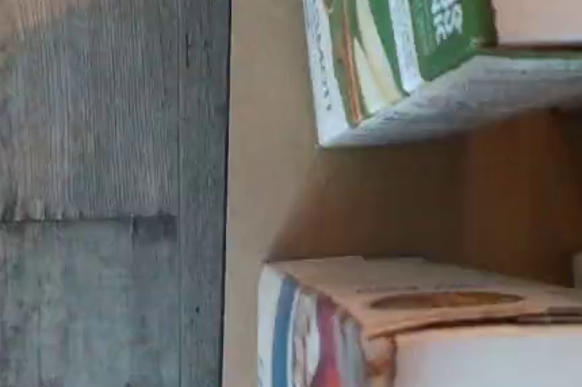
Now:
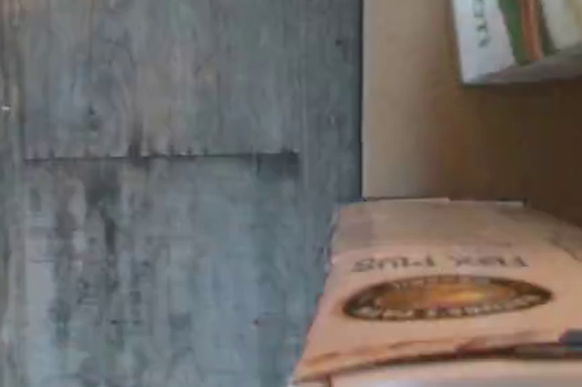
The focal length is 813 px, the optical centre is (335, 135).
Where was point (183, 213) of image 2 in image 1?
[57, 276]
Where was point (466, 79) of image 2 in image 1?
[322, 142]
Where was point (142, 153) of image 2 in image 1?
[16, 218]
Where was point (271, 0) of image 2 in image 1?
[151, 69]
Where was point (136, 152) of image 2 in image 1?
[9, 216]
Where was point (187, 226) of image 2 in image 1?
[60, 290]
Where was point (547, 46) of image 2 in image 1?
[364, 111]
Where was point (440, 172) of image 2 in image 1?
[299, 232]
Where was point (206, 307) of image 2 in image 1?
[77, 372]
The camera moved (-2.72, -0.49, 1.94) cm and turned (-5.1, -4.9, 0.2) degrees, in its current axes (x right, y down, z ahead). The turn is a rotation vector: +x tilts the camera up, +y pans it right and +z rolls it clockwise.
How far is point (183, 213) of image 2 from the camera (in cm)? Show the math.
Match in image 1: (57, 276)
Lens distortion: small
Corrected for the turn = (57, 276) rotated by (5.1, 4.9, -0.2) degrees = (136, 201)
Parallax in x = 136 - 183 = -47 px
Pixels from centre = 136 - 335 = -199 px
Depth = (focal length * move right - pixels from centre * move ahead) / parallax = (813 * (-2.72) - (-199) * 1.94) / (-47) = (-2211.36 - (-386.06)) / (-47) = -1825.3 / (-47) = 38.8 cm
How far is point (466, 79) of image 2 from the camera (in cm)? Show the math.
Match in image 1: (322, 142)
Lens distortion: small
Corrected for the turn = (322, 142) rotated by (5.1, 4.9, -0.2) degrees = (392, 69)
Parallax in x = 392 - 466 = -74 px
Pixels from centre = 392 - 335 = 57 px
Depth = (focal length * move right - pixels from centre * move ahead) / parallax = (813 * (-2.72) - 57 * 1.94) / (-74) = (-2211.36 - 110.58) / (-74) = -2321.94 / (-74) = 31.4 cm
